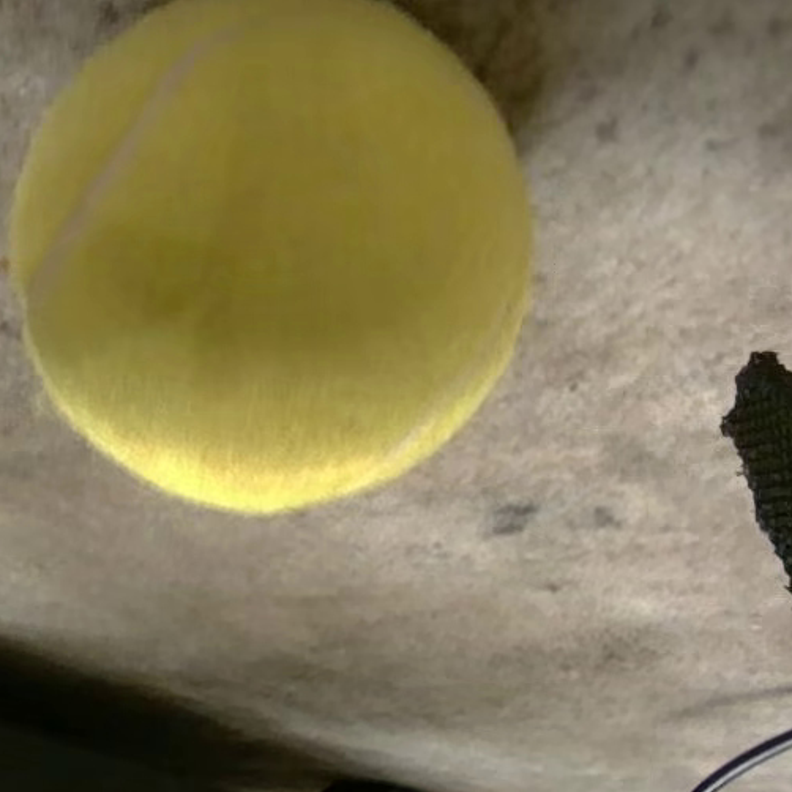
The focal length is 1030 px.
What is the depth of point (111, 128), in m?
0.115
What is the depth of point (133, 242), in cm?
11.2
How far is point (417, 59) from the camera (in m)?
0.116
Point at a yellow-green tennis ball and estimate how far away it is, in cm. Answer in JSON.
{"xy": [276, 212], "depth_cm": 10.9}
